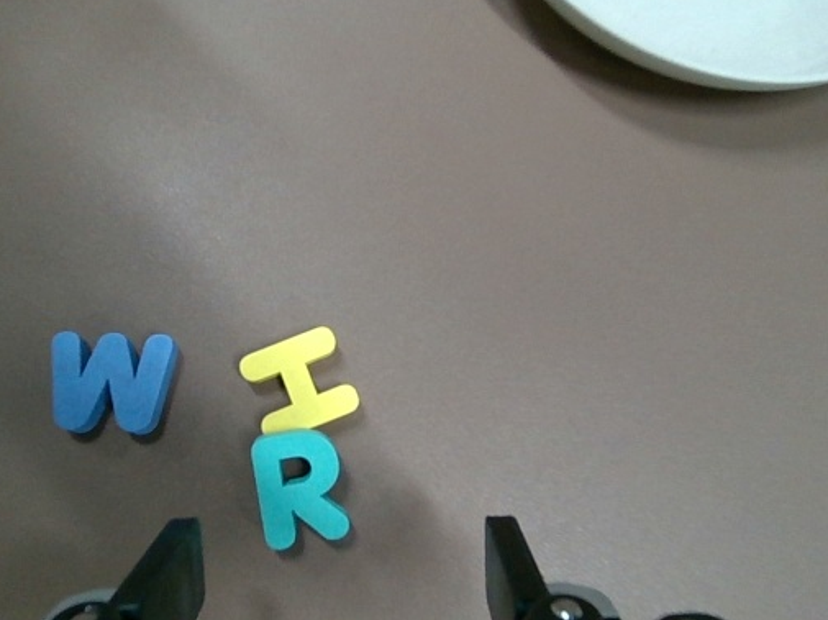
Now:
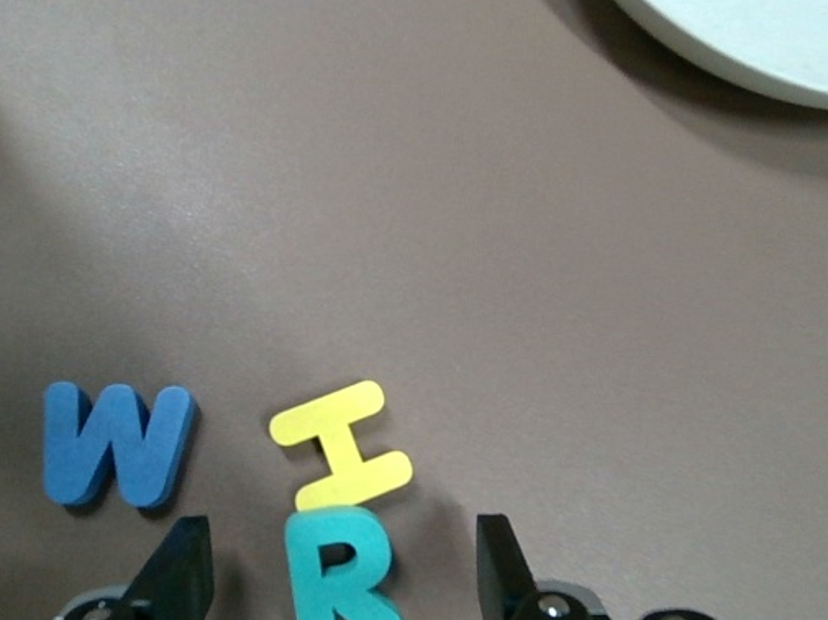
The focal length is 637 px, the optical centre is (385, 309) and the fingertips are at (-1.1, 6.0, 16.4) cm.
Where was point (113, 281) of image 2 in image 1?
[107, 248]
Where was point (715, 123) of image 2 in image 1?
[634, 104]
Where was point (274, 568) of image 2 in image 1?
[243, 478]
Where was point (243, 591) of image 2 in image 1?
[218, 499]
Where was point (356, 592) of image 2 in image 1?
[311, 498]
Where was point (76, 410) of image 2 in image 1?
[78, 355]
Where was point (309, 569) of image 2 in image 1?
[271, 479]
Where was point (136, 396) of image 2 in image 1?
[128, 342]
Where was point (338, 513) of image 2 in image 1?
[296, 435]
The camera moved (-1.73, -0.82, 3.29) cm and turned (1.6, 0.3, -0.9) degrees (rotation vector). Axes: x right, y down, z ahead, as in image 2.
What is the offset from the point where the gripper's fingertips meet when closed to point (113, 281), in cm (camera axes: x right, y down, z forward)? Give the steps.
In image 1: (107, 248)
Lens distortion: small
Without the rotation = (107, 248) rotated by (-1.6, -0.3, 0.9) degrees = (105, 261)
Disparity in y = 261 - 281 = -20 px
Pixels from centre = 261 - 309 = -48 px
Depth = (focal length * move down - pixels from centre * move ahead) / disparity = (637 * (-0.82) - (-48) * 3.29) / (-20) = (-522.34 - (-157.92)) / (-20) = -364.42 / (-20) = 18.2 cm
Right of the camera = (x - centre x) * depth / focal length = (113 - 385) * 18.2 / 637 = -7.8 cm
Down from the camera = (y - centre y) * depth / focal length = (281 - 309) * 18.2 / 637 = -0.8 cm
From the fingertips = (right, down, depth) - fingertips = (-7.8, -0.8, 18.2) - (-1.1, 6.0, 16.4) = (-6.7, -6.8, 1.8) cm
Between the fingers? no
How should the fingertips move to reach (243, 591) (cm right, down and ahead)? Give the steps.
In image 1: (218, 499)
Lens distortion: small
Without the rotation = (218, 499) rotated by (-1.6, -0.3, 0.9) degrees = (210, 516)
Disparity in y = 516 - 591 = -75 px
Pixels from centre = 516 - 309 = 207 px
Depth = (focal length * move down - pixels from centre * move ahead) / disparity = (637 * (-0.82) - 207 * 3.29) / (-75) = (-522.34 - 681.03) / (-75) = -1203.37 / (-75) = 16.0 cm
Right of the camera = (x - centre x) * depth / focal length = (243 - 385) * 16.0 / 637 = -3.6 cm
Down from the camera = (y - centre y) * depth / focal length = (591 - 309) * 16.0 / 637 = 7.1 cm
From the fingertips = (right, down, depth) - fingertips = (-3.6, 7.1, 16.0) - (-1.1, 6.0, 16.4) = (-2.5, 1.1, -0.4) cm
Between the fingers? maybe
